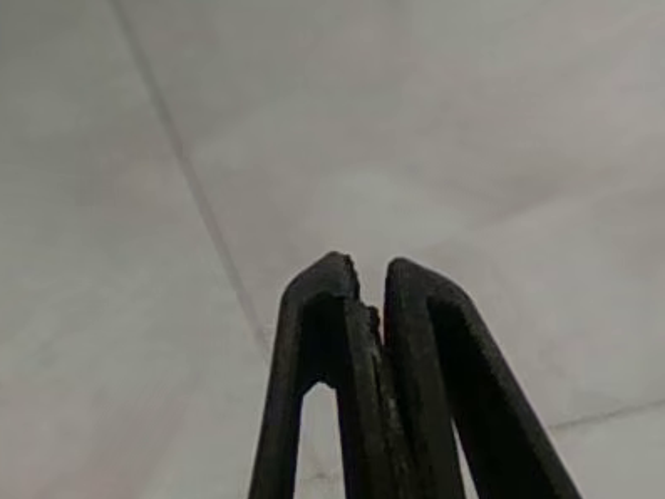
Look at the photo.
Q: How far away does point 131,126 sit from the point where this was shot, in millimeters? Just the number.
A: 322
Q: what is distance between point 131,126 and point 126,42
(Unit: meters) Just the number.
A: 0.024
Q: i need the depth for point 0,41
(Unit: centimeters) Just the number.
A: 31.4
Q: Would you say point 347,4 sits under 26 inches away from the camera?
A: yep
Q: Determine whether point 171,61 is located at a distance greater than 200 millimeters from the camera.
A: yep
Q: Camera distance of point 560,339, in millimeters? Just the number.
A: 349
